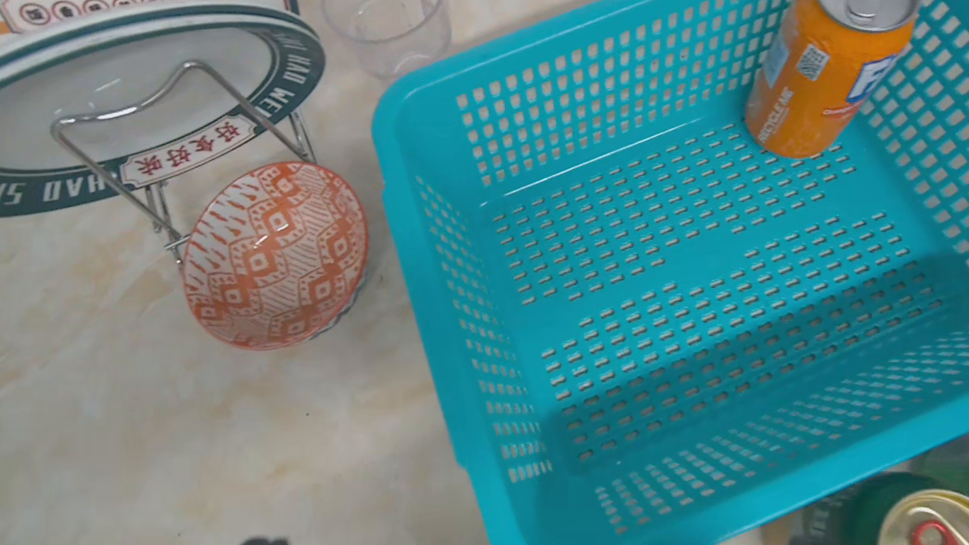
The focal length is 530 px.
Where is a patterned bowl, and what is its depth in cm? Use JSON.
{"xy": [277, 247], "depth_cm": 37.2}
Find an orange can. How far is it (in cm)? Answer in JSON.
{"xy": [850, 17], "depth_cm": 28.0}
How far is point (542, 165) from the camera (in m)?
0.38
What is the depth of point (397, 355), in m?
0.35
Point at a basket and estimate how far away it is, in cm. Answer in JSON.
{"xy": [712, 323], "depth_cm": 34.4}
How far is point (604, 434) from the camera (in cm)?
32.6
